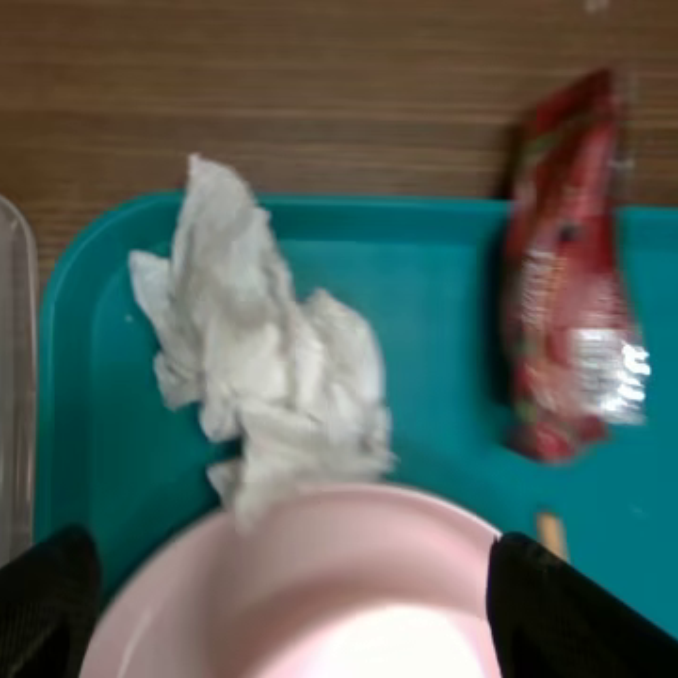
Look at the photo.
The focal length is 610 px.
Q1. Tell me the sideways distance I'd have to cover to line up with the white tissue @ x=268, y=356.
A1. left 0.9 cm

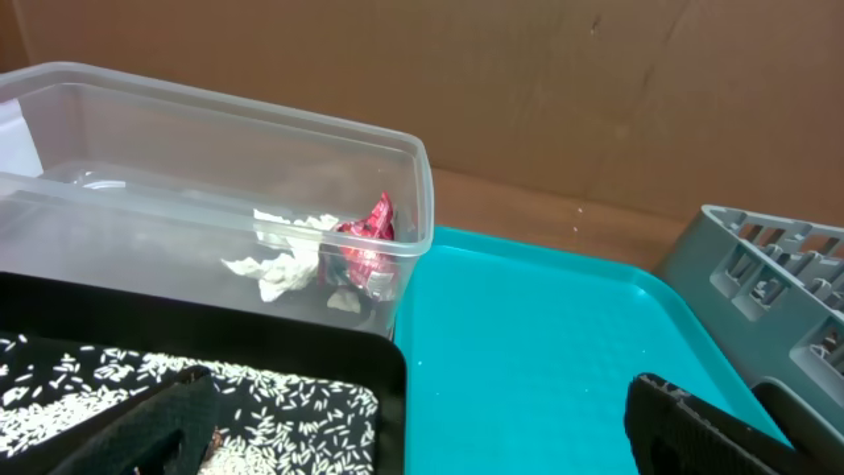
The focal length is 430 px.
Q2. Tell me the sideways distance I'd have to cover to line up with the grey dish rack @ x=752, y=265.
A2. right 31.3 cm

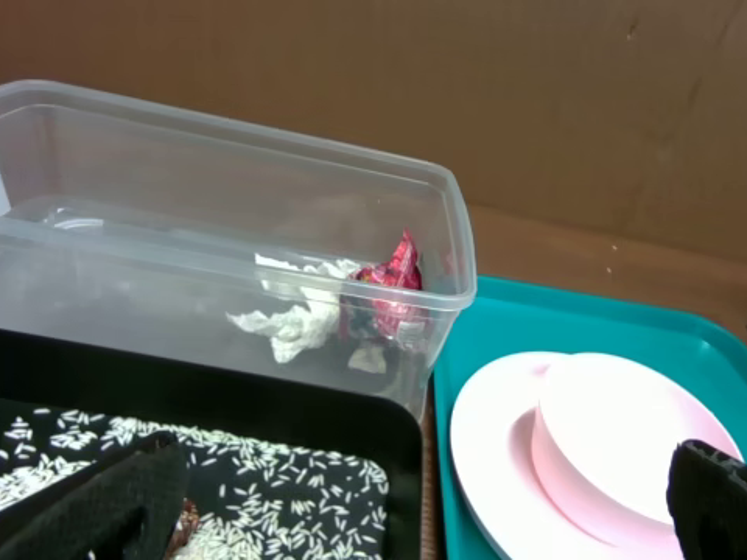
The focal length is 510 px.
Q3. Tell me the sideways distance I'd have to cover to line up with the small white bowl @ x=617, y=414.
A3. right 11.3 cm

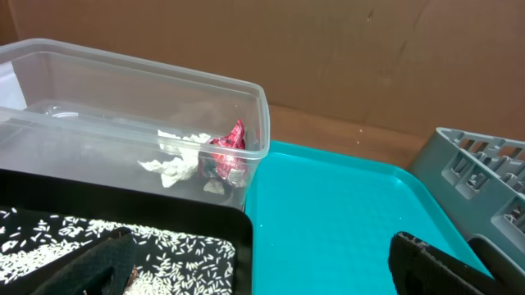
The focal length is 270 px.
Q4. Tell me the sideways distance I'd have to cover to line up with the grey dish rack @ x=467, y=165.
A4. right 31.4 cm

